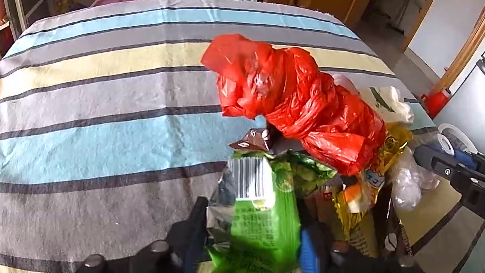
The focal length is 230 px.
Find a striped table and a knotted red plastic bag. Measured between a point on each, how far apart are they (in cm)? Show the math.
Striped table: at (84, 129), depth ≈ 13.7 cm
Knotted red plastic bag: at (299, 106), depth ≈ 11.9 cm
Difference in the image plane ≈ 14.8 cm
Depth difference = 13.7 - 11.9 = 1.8 cm
Straight-line distance = √(difference in the image plane² + depth difference²) = √(14.8² + 1.8²) = 14.9 cm
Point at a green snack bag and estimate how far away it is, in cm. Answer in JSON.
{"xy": [259, 223], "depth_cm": 9.2}
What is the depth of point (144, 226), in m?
0.11
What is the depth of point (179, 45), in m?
0.22
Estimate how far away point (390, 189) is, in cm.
13.7
